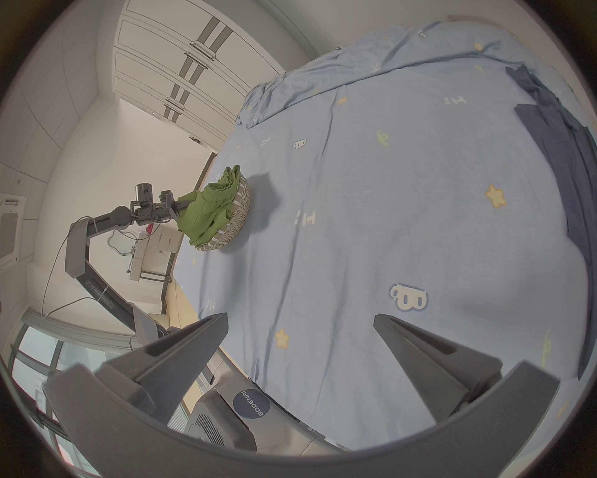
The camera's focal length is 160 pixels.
- The surface at (383, 115) and the surface at (259, 142): which is further from the camera? Tell me briefly.
- the surface at (259, 142)
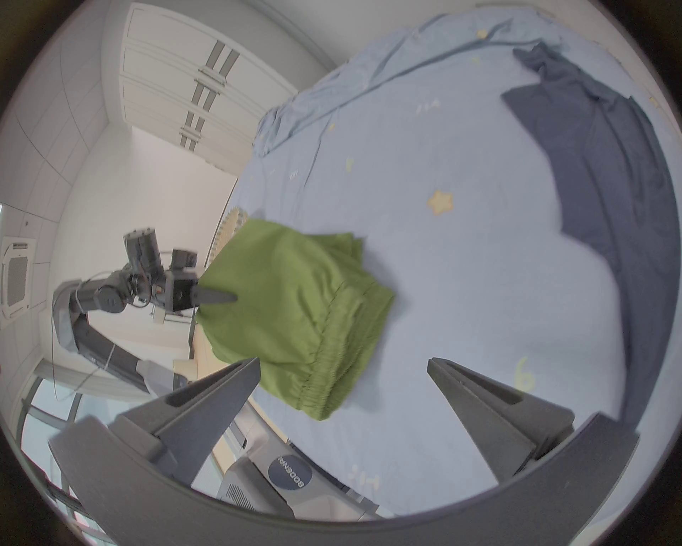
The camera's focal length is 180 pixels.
- The surface at (429, 247) and the surface at (316, 218): which is further from the camera? Tell me briefly.
- the surface at (316, 218)
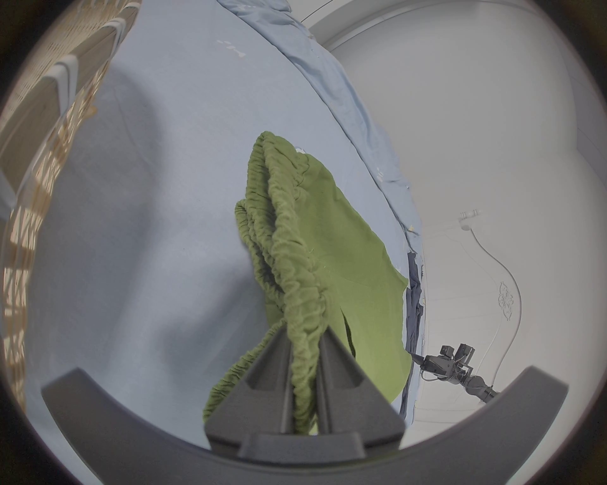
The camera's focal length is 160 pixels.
- The surface at (423, 235) and the surface at (227, 326): which is further from the camera? Tell me briefly.
- the surface at (423, 235)
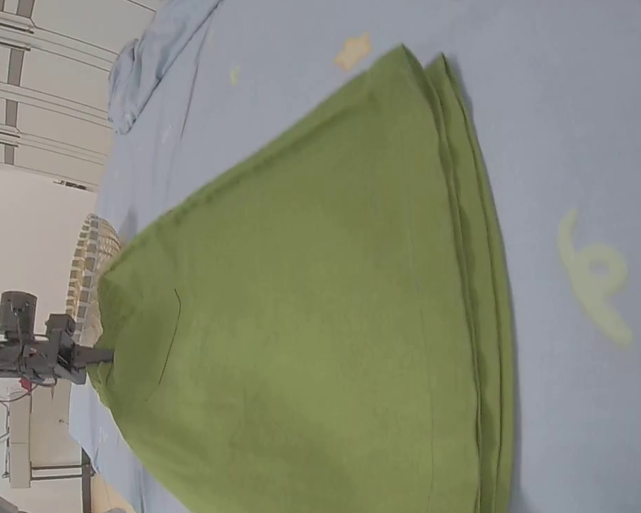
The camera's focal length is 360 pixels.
- The surface at (109, 364) and the surface at (49, 498): which is further from the camera? Tell me briefly.
- the surface at (49, 498)
